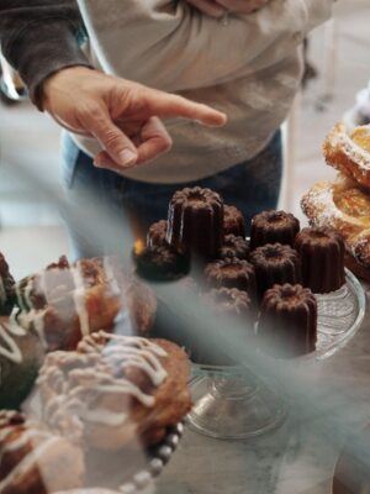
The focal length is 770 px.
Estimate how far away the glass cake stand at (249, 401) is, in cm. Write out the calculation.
Endpoints: (189, 424), (364, 315)
True span ≈ 24.2 cm
Apparent span = √((364 − 189)² + (424 − 315)²) = 206 px
Distance from the camera = focal length × true span ÷ apparent span = 770 × 24.2 ÷ 206 = 90.5 cm
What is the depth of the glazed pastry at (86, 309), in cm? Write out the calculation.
Endpoints: (18, 300), (156, 300)
True span ≈ 11.5 cm
Apparent span = 156 − 18 = 138 px
Distance from the camera = focal length × true span ÷ apparent span = 770 × 11.5 ÷ 138 = 64.2 cm
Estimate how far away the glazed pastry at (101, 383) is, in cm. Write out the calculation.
Endpoints: (32, 392), (189, 392)
True span ≈ 11.9 cm
Apparent span = 189 − 32 = 157 px
Distance from the camera = focal length × true span ÷ apparent span = 770 × 11.9 ÷ 157 = 58.4 cm
